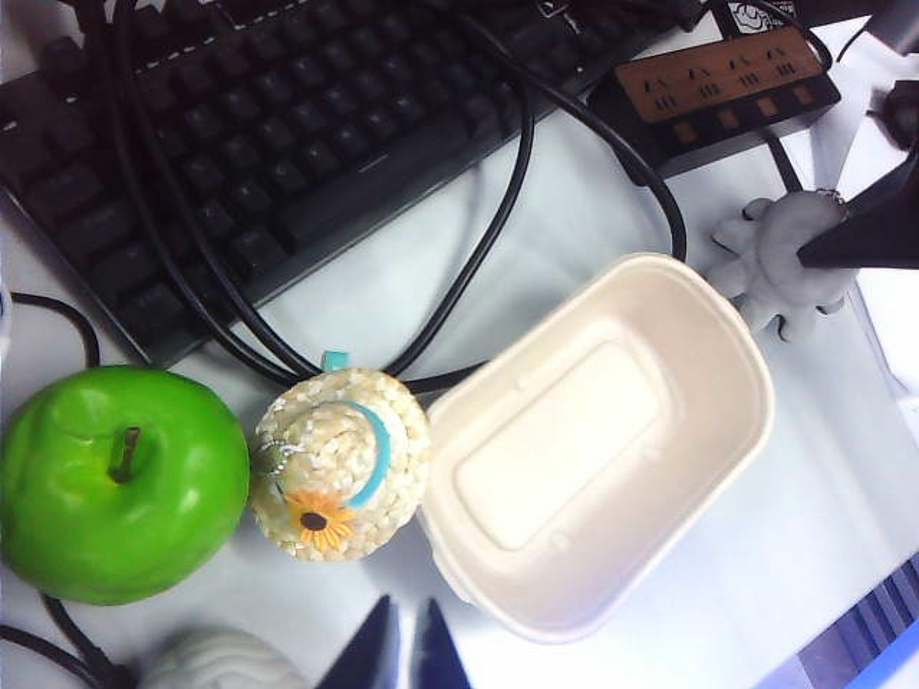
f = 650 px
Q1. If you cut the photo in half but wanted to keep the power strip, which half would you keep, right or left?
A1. Right

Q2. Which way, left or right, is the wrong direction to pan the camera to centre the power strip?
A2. Left

